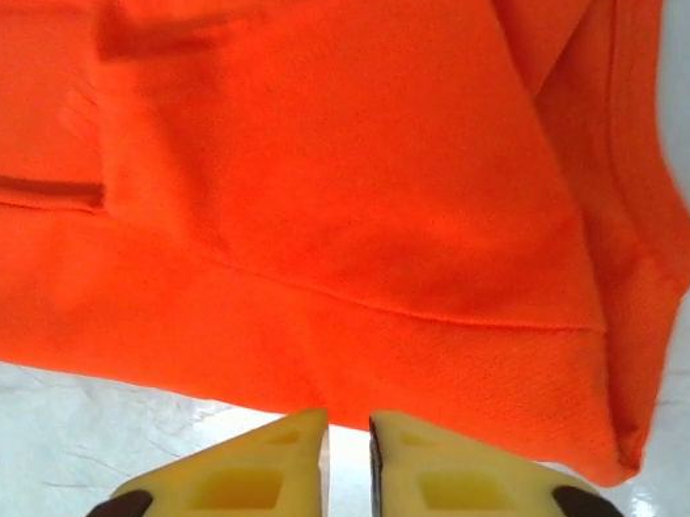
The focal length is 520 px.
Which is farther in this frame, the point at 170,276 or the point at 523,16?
the point at 170,276

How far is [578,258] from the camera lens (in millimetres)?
155

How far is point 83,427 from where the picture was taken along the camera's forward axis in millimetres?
240

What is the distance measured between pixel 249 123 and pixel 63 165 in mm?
96

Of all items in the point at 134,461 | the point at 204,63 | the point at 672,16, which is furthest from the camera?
the point at 134,461

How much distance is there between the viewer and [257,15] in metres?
0.19

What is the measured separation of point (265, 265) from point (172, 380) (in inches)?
2.80

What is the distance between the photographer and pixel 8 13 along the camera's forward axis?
8.83 inches

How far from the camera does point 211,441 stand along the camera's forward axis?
0.22 metres

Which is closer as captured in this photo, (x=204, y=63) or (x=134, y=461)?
(x=204, y=63)

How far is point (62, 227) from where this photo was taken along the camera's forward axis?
0.744 feet

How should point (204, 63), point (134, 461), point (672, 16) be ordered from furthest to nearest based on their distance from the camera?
point (134, 461), point (204, 63), point (672, 16)

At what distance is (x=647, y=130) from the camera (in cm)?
15.5

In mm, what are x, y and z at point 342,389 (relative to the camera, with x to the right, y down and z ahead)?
(-1, 48, 191)

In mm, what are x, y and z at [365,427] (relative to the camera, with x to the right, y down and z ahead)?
(8, 62, 192)

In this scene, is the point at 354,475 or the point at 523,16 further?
the point at 354,475

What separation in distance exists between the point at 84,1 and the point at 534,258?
8.10 inches

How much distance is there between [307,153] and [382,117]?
0.03m

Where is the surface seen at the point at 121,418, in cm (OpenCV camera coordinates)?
(-10.1, 7.2, 23.3)

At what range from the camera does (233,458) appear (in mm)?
73

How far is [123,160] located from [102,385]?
109 mm

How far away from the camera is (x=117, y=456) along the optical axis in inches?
9.30

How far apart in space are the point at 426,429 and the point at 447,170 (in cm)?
10.2
